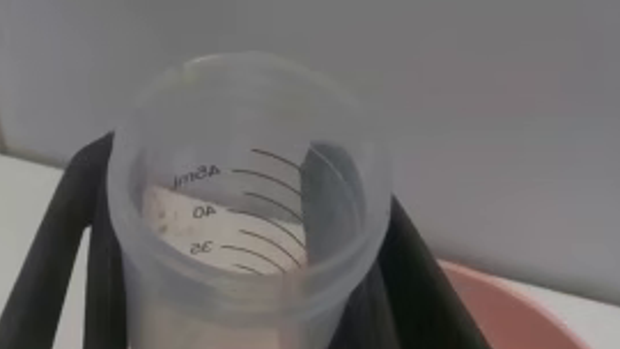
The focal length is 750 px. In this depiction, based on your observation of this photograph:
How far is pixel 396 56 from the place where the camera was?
301 mm

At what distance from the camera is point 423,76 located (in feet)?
1.006

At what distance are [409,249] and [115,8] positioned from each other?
0.234m

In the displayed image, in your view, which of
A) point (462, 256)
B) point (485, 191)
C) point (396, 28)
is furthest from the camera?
point (462, 256)

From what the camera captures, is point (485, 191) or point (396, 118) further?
point (485, 191)

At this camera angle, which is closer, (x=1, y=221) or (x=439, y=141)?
(x=439, y=141)

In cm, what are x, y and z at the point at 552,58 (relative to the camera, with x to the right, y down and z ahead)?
(8.5, -4.2, 29.2)

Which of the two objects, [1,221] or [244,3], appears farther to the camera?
[1,221]

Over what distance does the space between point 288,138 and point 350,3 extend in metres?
0.178

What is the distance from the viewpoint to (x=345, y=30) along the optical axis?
29.6 cm

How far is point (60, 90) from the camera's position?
343mm

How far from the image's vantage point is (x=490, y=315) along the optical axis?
0.294 metres

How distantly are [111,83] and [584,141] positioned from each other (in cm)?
19.9

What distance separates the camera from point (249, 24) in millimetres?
299

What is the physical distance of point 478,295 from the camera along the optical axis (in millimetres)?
294

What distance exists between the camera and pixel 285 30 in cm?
30.0

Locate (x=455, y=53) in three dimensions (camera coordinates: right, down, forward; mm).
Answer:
(52, -45, 296)

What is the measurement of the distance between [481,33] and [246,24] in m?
0.087

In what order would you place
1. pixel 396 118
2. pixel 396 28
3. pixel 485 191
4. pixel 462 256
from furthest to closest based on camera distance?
pixel 462 256 → pixel 485 191 → pixel 396 118 → pixel 396 28

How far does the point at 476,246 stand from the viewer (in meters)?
0.377

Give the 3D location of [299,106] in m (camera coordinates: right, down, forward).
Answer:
(-0.002, -0.010, 0.114)

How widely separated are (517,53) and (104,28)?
163 mm

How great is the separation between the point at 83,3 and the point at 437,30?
0.462ft
